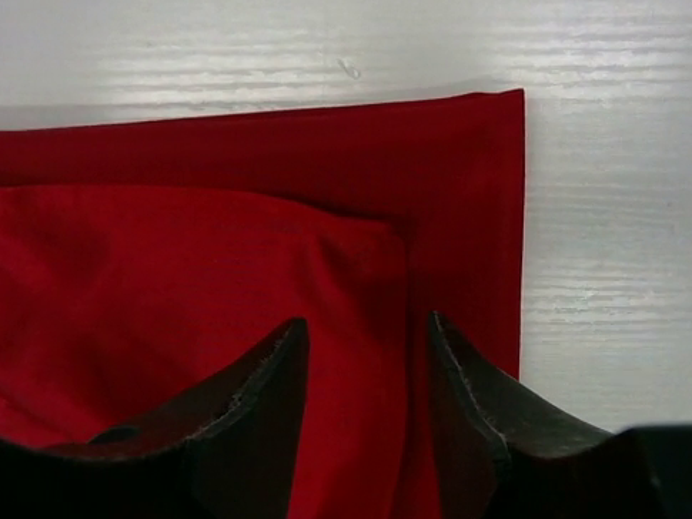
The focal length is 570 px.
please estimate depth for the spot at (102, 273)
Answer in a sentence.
It's 7.3in away.
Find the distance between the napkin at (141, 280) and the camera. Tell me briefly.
Depth: 7.3in.
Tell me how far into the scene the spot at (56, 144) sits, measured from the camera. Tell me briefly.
Around 7.2in.
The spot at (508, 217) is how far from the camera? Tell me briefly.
About 6.6in from the camera.
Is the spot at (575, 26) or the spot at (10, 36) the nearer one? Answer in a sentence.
That's the spot at (575, 26).
